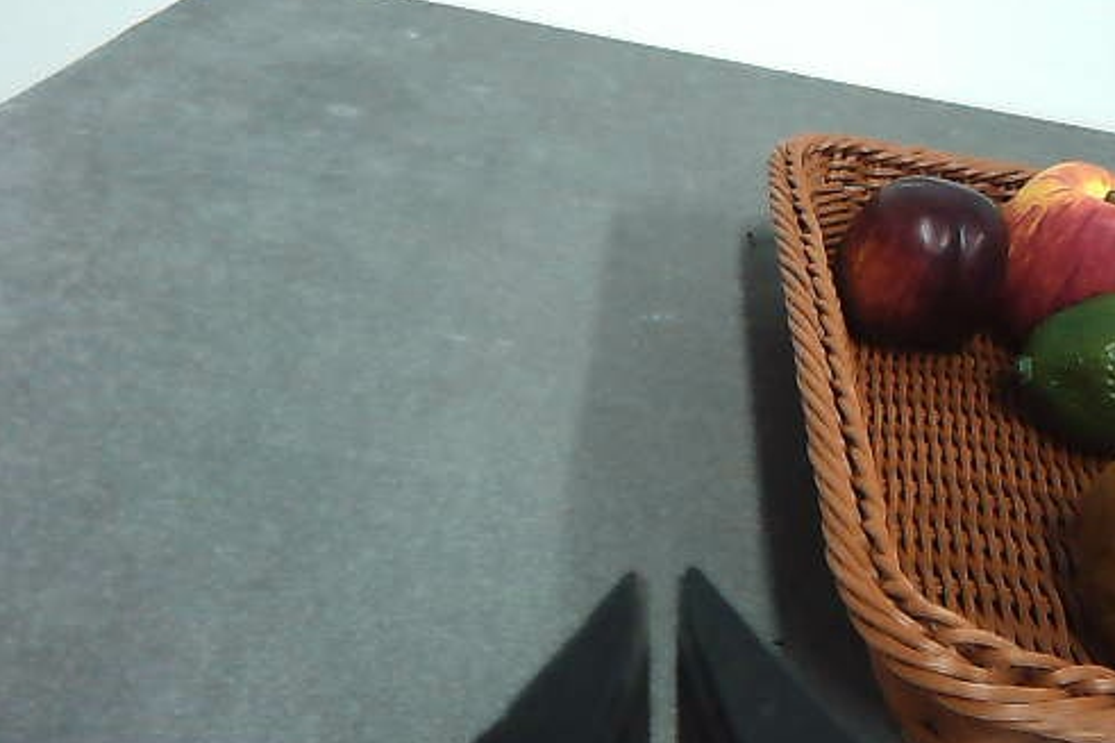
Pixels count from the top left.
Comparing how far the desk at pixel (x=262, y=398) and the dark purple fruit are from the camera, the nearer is the desk.
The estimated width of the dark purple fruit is 6.1 centimeters.
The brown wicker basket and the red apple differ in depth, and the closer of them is the brown wicker basket.
